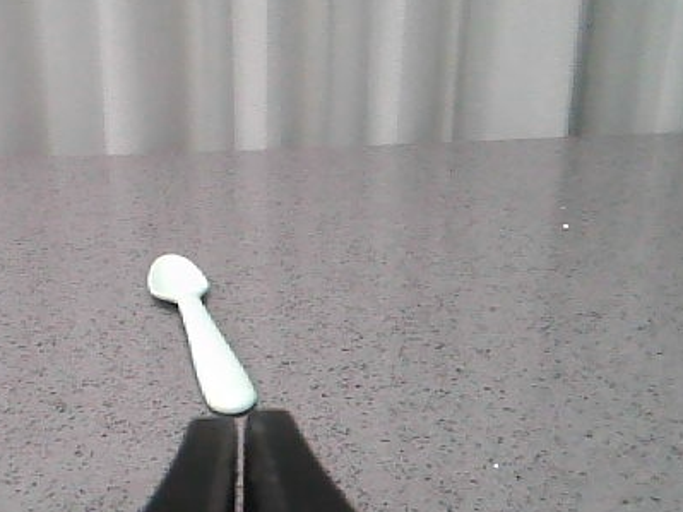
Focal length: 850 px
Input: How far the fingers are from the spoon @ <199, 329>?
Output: ~29.2 cm
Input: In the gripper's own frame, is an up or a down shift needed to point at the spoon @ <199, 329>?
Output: down
